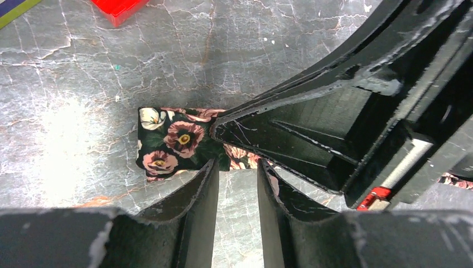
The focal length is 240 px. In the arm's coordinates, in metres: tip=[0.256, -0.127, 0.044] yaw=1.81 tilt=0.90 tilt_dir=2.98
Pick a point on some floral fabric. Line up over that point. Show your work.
Floral fabric: pixel (178, 147)
Spot straight below the gripper: (216, 156)
Error right in the image ≈ -0.034 m
Error up in the image ≈ 0.011 m
Image right, in the arm's axes = (cos(yaw), sin(yaw)) = (cos(1.81), sin(1.81)) = (-0.237, 0.972)
Image up, in the arm's axes = (-sin(yaw), cos(yaw)) = (-0.972, -0.237)
Move = error right · image right + error up · image up = -0.034 · (-0.237, 0.972) + 0.011 · (-0.972, -0.237) = (-0.003, -0.036) m
Goal = tip + move = (0.256, -0.127) + (-0.003, -0.036) = (0.253, -0.163) m
Length of the move = √((-0.003)² + (-0.036)²) = 0.036 m
Lined up before the move (within 0.02 m)? 0.036 ≥ 0.02, so no
